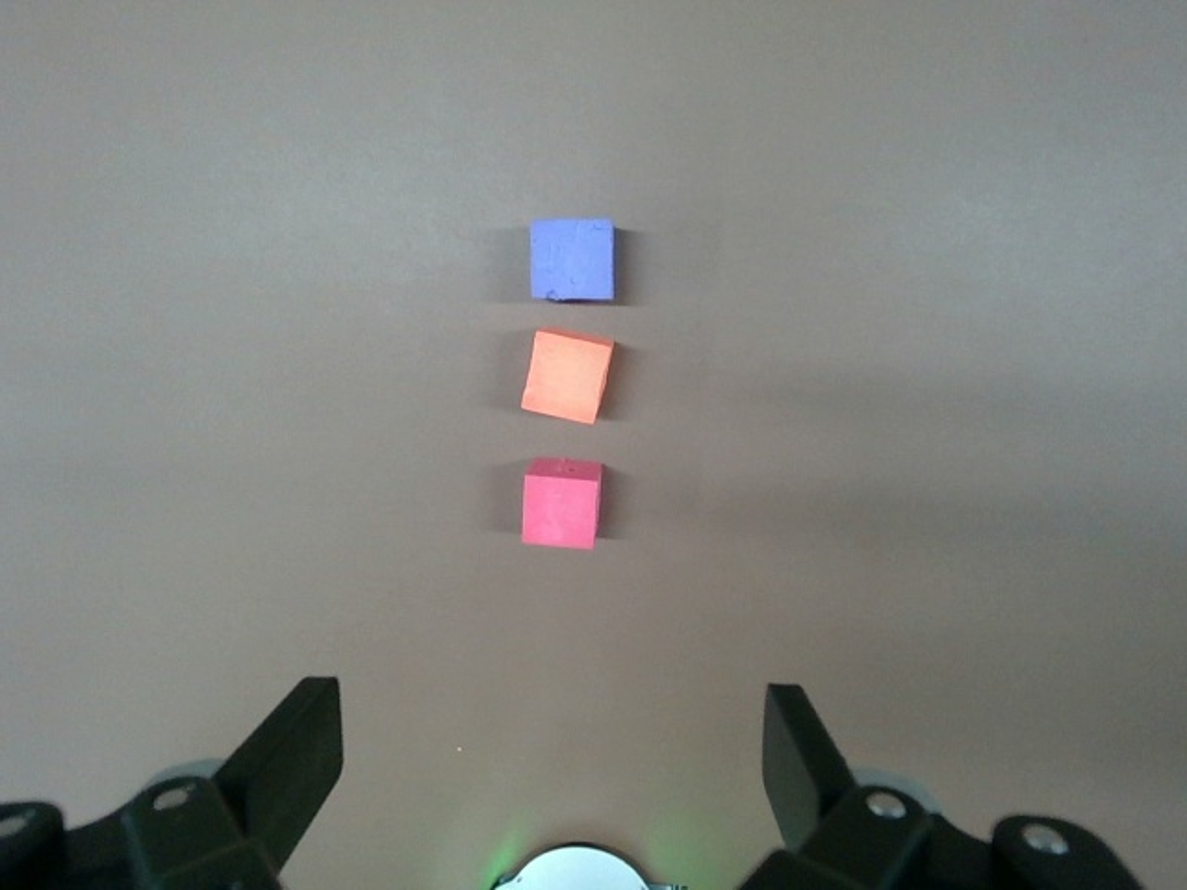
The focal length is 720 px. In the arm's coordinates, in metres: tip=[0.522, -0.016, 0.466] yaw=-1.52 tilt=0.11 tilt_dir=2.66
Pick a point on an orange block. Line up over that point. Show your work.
Orange block: pixel (570, 362)
Going straight down, the gripper lands at: (617, 425)
Offset right in the picture ≈ -0.035 m
Offset up in the picture ≈ 0.058 m
Picture right, in the arm's axes = (cos(yaw), sin(yaw)) = (cos(-1.52), sin(-1.52)) = (0.051, -0.999)
Picture up, in the arm's axes = (-sin(yaw), cos(yaw)) = (0.999, 0.051)
Move = offset right × picture right + offset up × picture up = -0.035 × (0.051, -0.999) + 0.058 × (0.999, 0.051) = (0.056, 0.038) m
Target = tip + move = (0.522, -0.016) + (0.056, 0.038) = (0.578, 0.022) m
Length of the move = √(0.056² + 0.038²) = 0.068 m
Lined up before the move (within 0.02 m)? 0.068 ≥ 0.02, so no
